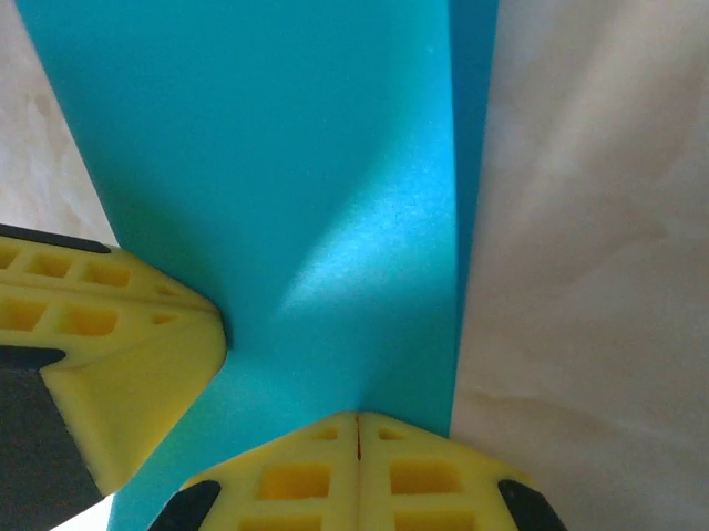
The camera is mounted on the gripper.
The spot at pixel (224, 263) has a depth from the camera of 0.101 meters.
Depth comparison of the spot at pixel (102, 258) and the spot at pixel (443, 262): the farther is the spot at pixel (102, 258).
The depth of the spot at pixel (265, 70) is 0.080 meters.
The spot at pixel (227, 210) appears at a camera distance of 0.095 meters.
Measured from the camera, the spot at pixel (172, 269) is 0.112 meters away.
